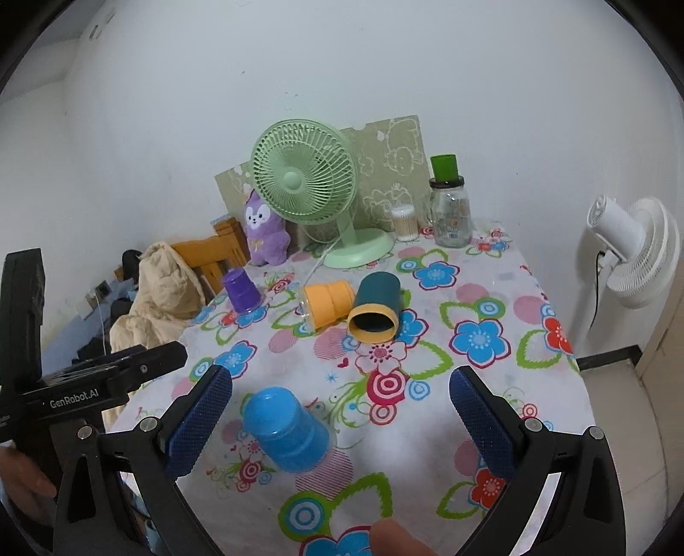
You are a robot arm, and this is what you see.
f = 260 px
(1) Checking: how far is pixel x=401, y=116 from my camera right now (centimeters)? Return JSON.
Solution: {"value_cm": 49.6}
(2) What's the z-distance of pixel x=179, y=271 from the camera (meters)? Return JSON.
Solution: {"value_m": 0.837}
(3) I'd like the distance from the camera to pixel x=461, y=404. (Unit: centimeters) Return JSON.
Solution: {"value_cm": 9.5}
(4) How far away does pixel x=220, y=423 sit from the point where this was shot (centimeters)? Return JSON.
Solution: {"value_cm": 29.5}
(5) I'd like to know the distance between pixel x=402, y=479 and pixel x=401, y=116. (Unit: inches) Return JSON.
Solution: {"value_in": 25.8}
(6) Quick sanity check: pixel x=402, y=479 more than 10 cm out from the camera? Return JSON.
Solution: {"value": true}
